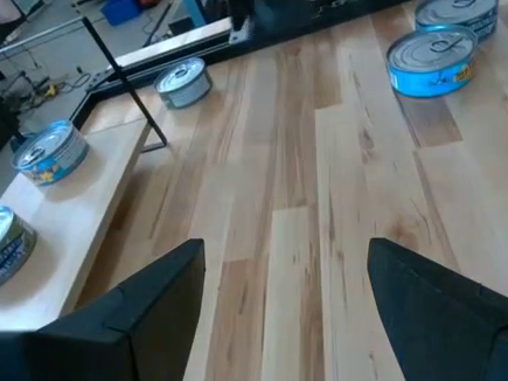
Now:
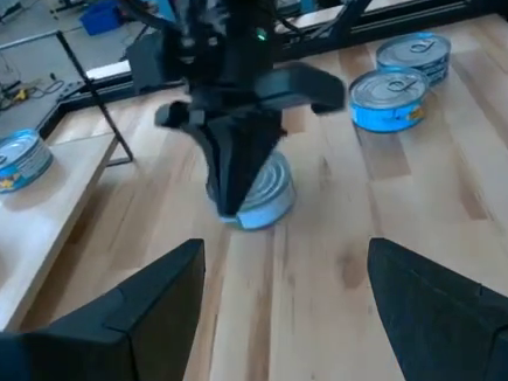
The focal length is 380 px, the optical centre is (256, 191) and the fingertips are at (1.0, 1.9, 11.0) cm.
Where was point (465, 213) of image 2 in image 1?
out of view
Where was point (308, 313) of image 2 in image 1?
[361, 289]
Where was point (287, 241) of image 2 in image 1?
[332, 216]
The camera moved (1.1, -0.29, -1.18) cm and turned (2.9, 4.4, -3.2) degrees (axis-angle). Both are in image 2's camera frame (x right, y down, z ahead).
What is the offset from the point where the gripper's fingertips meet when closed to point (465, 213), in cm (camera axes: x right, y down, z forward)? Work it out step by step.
Same point in image 1: out of view, so can't triangulate
Depth by eye ≈ 31.3 cm
Right of the camera = (x − centre x) × depth / focal length = (465 − 256) × 31.3 / 380 = 17.2 cm
Down from the camera = (y − centre y) × depth / focal length = (213 − 191) × 31.3 / 380 = 1.8 cm
From the fingertips = (right, down, depth) − fingertips = (17.2, 1.8, 31.3) − (1.0, 1.9, 11.0) = (16.2, -0.1, 20.3) cm
Is that point where the fingertips would close? no
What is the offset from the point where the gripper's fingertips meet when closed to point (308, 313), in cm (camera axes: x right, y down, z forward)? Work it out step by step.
Same point in image 1: (361, 289)
Lens distortion: small
Corrected for the turn = (361, 289) rotated by (-2.9, -4.4, 3.2) degrees = (325, 313)
Parallax in x = 325 − 308 = 17 px
Pixels from centre = 325 − 256 = 69 px
Depth = (focal length × move right − pixels from centre × move ahead) / parallax = (380 × 1.1 − 69 × (-1.18)) / 17 = (418 − (-81.42)) / 17 = 499.42 / 17 = 29.4 cm
Right of the camera = (x − centre x) × depth / focal length = (308 − 256) × 29.4 / 380 = 4.0 cm
Down from the camera = (y − centre y) × depth / focal length = (313 − 191) × 29.4 / 380 = 9.4 cm
From the fingertips = (right, down, depth) − fingertips = (4.0, 9.4, 29.4) − (1.0, 1.9, 11.0) = (3.0, 7.5, 18.4) cm
Is that point where the fingertips would close? no
